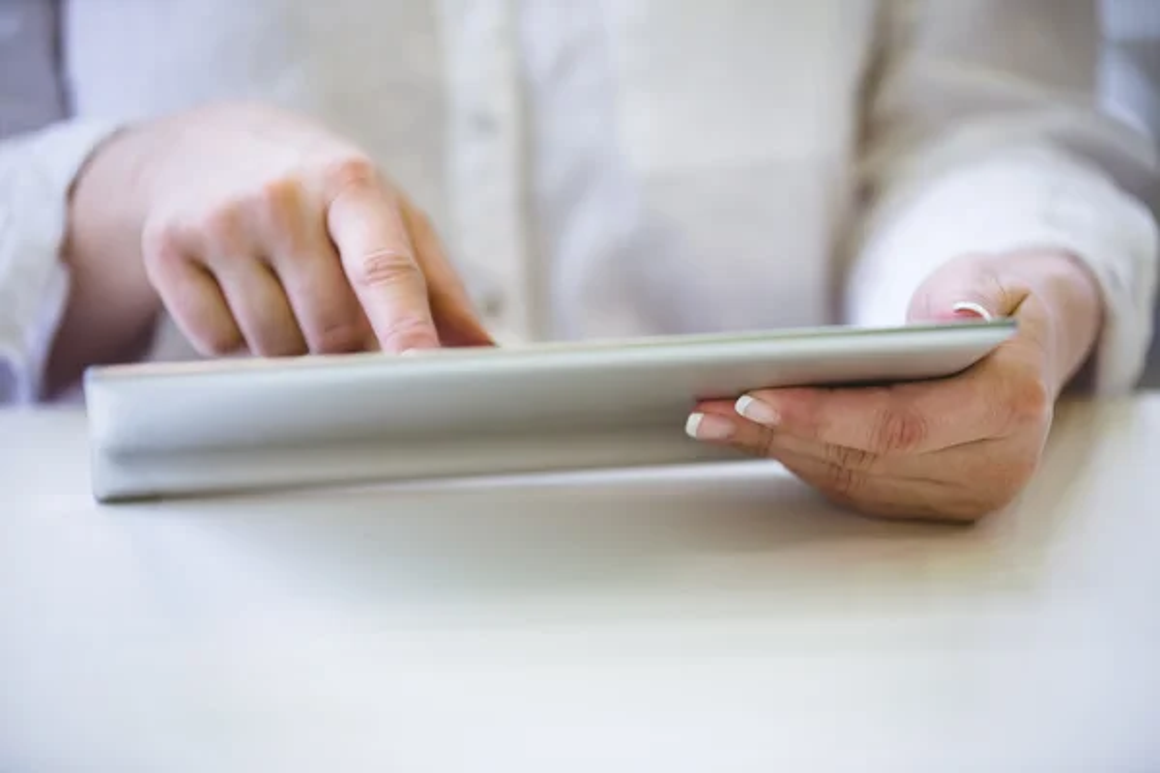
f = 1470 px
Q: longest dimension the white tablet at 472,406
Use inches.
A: 9.4 in or so.
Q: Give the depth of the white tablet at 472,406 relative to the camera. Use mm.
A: Close to 381 mm.
